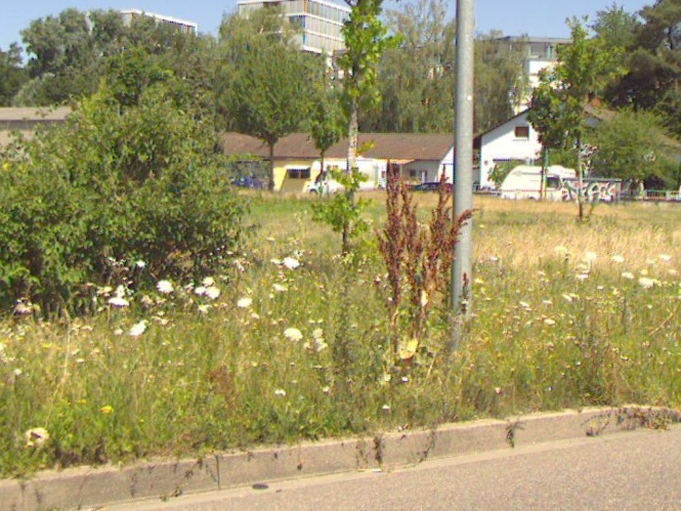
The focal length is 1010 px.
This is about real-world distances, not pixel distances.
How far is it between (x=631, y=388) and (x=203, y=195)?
3626 mm

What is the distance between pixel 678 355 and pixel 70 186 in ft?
15.7

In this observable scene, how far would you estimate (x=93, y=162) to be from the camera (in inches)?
329

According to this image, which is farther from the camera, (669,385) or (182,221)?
(182,221)

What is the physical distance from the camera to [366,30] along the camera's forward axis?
33.1ft

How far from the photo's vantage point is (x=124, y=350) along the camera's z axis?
594cm

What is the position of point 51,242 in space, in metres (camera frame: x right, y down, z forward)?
(-2.23, -0.10, 7.64)

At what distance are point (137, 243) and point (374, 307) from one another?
2258mm

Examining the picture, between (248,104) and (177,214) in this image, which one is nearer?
(177,214)

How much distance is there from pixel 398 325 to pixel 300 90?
1738 inches

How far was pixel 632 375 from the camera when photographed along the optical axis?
7316 millimetres

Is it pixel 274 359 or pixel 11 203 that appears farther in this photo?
pixel 11 203

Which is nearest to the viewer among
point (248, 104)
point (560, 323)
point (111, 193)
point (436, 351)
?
point (436, 351)

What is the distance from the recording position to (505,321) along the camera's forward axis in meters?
7.67

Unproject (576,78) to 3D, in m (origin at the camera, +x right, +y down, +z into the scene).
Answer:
(6.62, -4.85, 28.77)

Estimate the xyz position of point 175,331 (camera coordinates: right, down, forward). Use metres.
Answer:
(-1.23, 0.54, 7.49)

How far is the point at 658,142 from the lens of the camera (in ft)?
230

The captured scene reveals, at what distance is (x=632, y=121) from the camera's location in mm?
68116

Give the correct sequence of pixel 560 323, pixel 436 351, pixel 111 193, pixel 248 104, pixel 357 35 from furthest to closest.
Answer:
pixel 248 104 > pixel 357 35 > pixel 111 193 > pixel 560 323 > pixel 436 351

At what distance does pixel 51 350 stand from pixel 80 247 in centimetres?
186

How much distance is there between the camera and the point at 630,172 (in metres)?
70.6

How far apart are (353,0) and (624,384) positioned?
4811mm

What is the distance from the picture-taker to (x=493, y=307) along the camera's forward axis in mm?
8127
